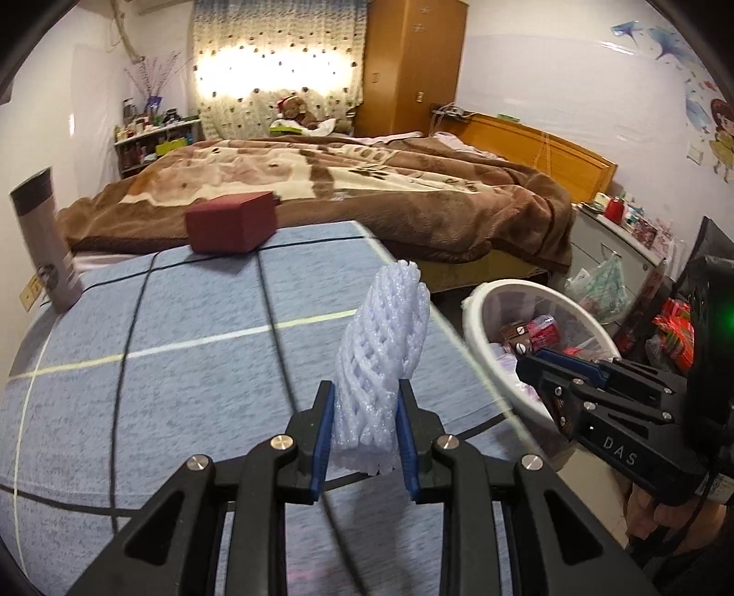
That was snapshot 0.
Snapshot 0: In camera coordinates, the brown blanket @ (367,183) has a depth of 80 centimeters.
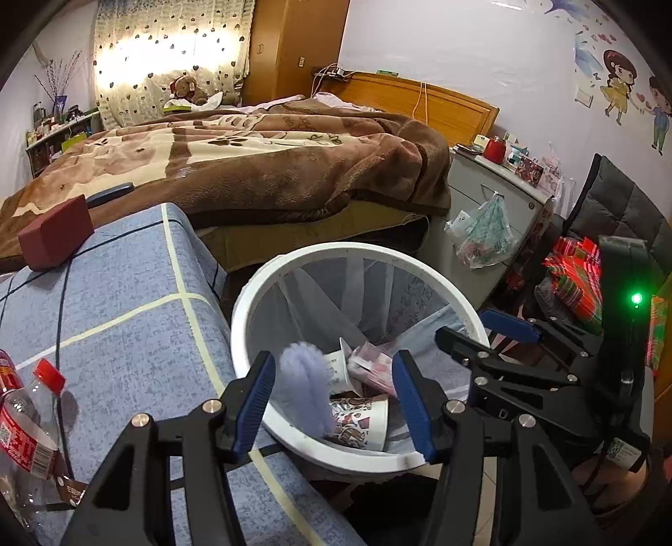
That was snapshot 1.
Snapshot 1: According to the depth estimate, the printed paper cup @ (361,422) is 24 centimeters from the camera.
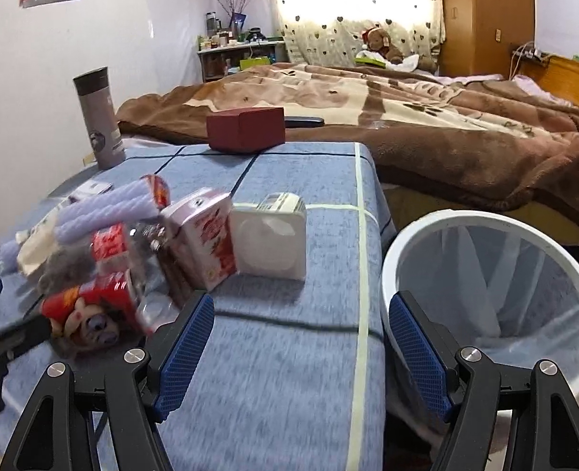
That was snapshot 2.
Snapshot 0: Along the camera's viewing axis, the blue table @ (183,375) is 20 centimeters out.
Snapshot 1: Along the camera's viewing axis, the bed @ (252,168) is 54 centimeters out.
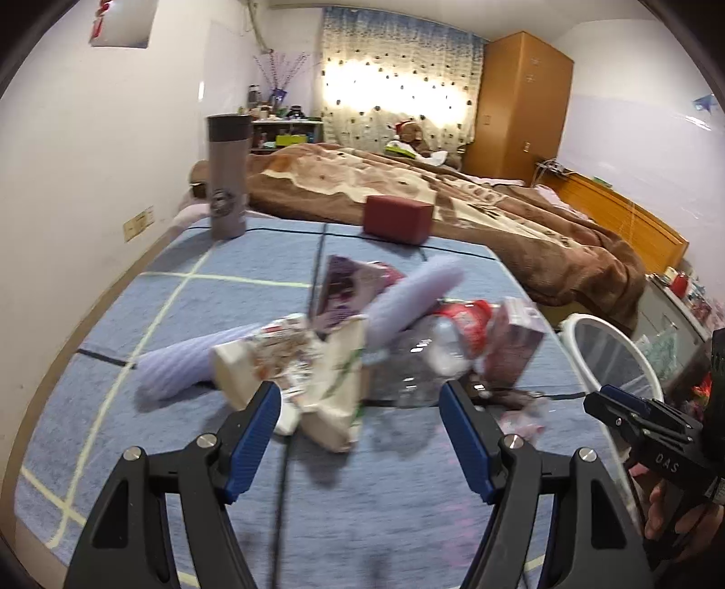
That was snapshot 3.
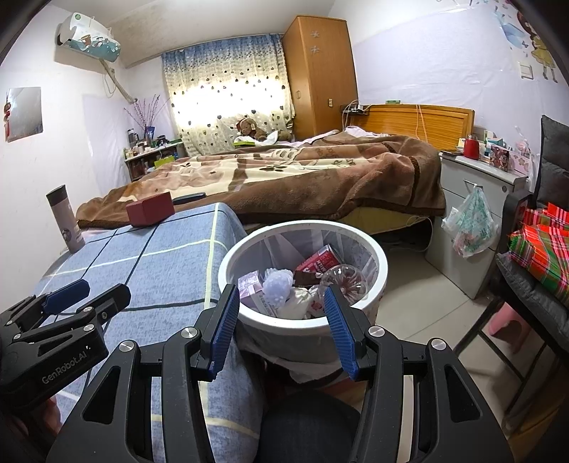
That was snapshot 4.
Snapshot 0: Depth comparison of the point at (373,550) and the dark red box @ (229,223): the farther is the dark red box @ (229,223).
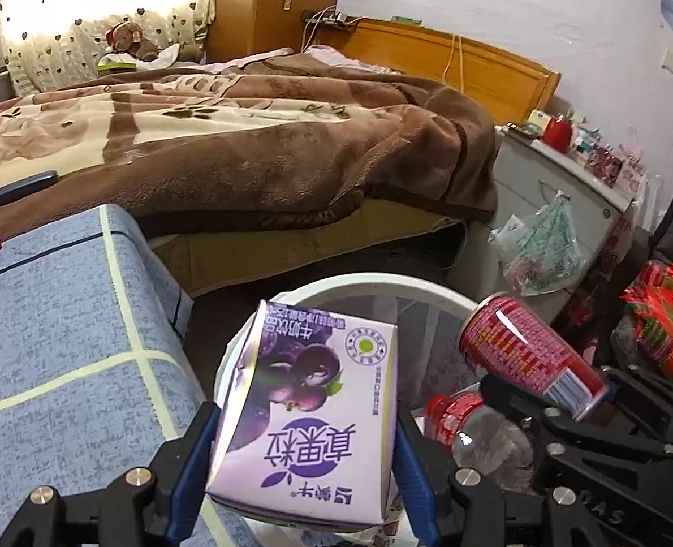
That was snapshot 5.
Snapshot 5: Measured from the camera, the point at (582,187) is 69 centimeters away.
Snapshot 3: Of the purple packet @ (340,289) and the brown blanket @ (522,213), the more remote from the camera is the brown blanket.
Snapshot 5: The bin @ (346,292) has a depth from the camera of 27 centimeters.
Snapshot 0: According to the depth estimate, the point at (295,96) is 183 centimeters from the camera.
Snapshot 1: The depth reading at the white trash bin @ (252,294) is 22 centimeters.
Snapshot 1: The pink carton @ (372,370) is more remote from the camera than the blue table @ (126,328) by 9 centimeters.
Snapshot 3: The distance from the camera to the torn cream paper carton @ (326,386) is 17 centimeters.
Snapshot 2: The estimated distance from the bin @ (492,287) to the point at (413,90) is 108 centimeters.
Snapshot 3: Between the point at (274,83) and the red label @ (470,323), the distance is 281 centimeters.
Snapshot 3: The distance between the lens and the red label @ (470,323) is 22 centimeters.
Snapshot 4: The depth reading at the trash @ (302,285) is 31 centimeters.
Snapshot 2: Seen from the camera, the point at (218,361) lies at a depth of 19 centimeters.
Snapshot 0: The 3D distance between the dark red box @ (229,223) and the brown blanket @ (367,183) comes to 60 centimeters.
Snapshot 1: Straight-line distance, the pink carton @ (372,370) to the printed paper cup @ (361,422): 6 centimeters.
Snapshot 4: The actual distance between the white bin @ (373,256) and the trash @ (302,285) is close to 11 centimeters.
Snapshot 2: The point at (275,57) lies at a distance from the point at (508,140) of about 208 centimeters.
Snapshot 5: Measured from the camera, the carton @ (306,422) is 9 centimeters away.
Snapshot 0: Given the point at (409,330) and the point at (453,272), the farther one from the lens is the point at (453,272).
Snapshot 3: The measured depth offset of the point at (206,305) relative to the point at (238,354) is 11 centimeters.
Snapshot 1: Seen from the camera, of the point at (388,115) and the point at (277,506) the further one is the point at (388,115).
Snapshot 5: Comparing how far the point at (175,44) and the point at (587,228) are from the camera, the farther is the point at (175,44).
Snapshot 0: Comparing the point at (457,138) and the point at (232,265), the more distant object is the point at (457,138).
